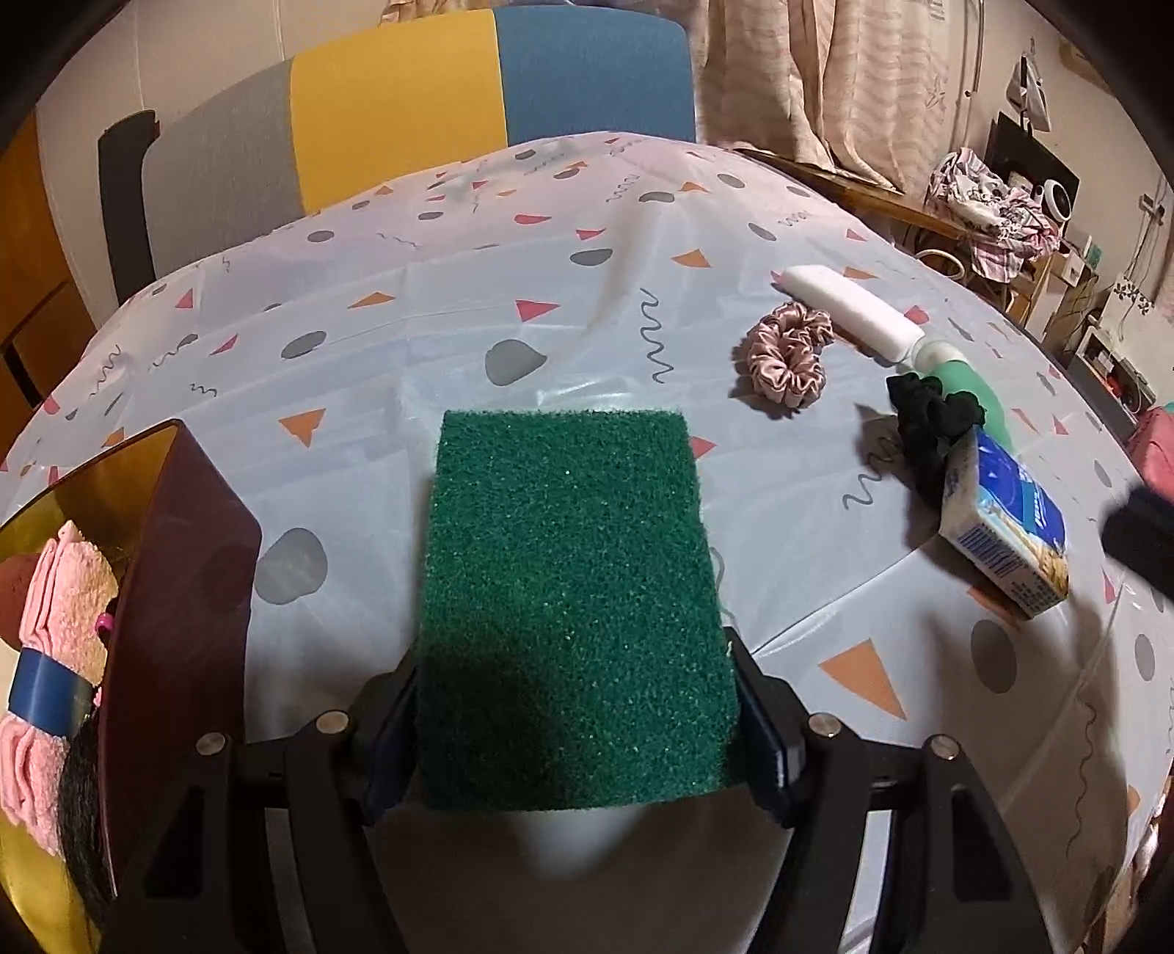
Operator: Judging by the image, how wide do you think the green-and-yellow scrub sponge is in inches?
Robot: 2.6
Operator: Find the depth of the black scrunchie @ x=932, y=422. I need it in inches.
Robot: 5.5
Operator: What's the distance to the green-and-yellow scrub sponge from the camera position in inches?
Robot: 3.7
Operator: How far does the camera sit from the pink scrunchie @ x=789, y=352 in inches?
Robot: 7.8
